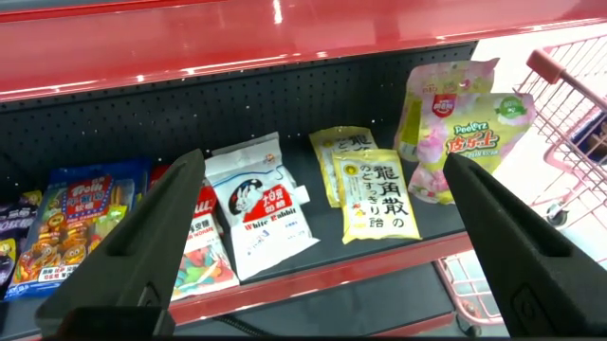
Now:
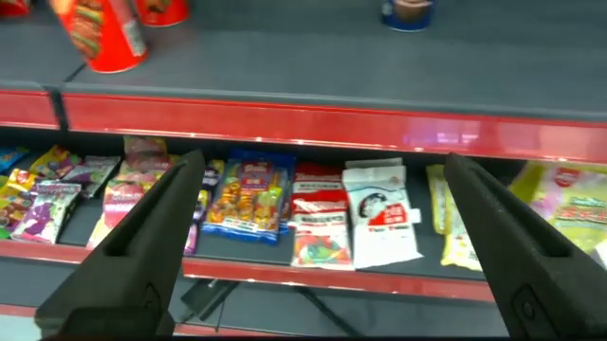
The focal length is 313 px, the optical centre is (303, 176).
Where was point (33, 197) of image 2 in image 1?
out of view
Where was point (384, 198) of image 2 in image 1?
[259, 183]
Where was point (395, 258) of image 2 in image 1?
[286, 253]
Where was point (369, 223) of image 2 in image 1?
[245, 219]
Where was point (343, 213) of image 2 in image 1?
[209, 216]
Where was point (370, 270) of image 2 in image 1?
[258, 278]
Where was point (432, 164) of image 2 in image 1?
[314, 131]
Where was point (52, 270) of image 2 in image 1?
out of view
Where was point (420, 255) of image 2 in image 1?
[315, 240]
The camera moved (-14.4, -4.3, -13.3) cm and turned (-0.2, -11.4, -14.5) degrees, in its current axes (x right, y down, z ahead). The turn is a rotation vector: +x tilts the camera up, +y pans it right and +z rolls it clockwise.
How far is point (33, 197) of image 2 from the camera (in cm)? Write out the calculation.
In image 1: out of view, so can't triangulate
Depth by eye: about 73.7 cm
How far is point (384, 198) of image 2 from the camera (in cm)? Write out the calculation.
In image 1: (259, 183)
Lens distortion: small
Corrected for the turn = (259, 183) rotated by (0.2, 11.4, 14.5) degrees = (321, 179)
Disparity in x = 321 - 384 = -63 px
Pixels from centre = 321 - 303 = 18 px
Depth = (focal length * move right - pixels from centre * move ahead) / disparity = (313 * (-14.4) - 18 * (-13.3)) / (-63) = (-4507.2 - (-239.4)) / (-63) = -4267.8 / (-63) = 67.7 cm
